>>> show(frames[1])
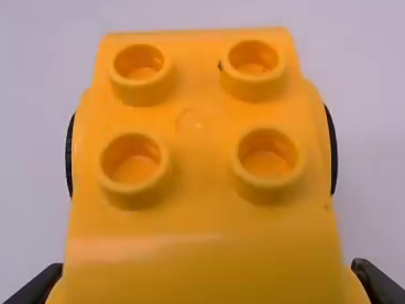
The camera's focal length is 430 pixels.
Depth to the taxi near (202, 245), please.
49 mm
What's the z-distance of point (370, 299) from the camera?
72 mm
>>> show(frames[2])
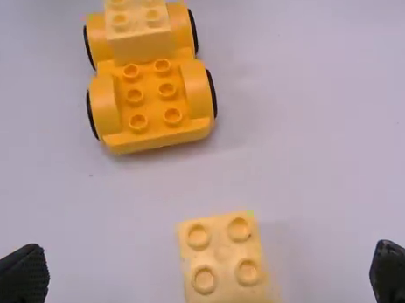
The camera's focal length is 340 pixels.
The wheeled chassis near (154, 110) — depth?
164 mm
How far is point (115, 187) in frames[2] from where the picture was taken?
167 mm
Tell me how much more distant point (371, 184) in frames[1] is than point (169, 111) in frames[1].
89 mm
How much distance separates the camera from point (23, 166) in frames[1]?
174 mm
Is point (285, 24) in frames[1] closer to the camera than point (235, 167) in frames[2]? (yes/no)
no
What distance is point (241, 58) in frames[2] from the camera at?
207 mm
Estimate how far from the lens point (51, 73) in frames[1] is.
202 mm
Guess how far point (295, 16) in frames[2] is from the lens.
226 mm
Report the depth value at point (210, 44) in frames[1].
68 mm
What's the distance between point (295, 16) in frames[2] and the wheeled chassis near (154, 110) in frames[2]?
128 mm
